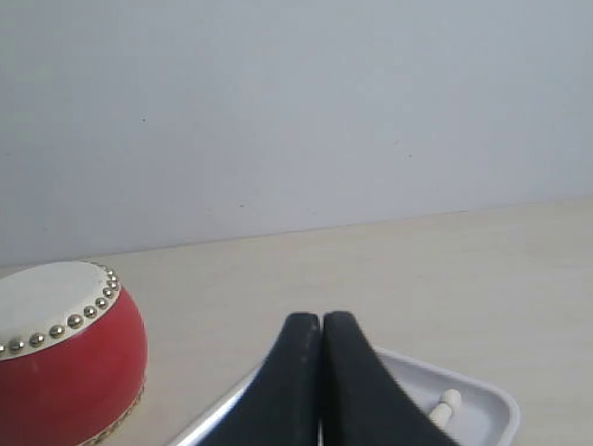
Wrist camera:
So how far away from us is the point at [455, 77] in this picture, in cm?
About 61.1 cm from the camera.

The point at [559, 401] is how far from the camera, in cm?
About 40.1 cm.

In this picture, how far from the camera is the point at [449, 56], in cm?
Its depth is about 60.1 cm.

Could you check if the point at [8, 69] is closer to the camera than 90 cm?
Yes.

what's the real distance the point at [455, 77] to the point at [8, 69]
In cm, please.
Close to 47.3 cm.

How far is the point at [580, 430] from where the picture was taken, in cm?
Looks like 37.7 cm.

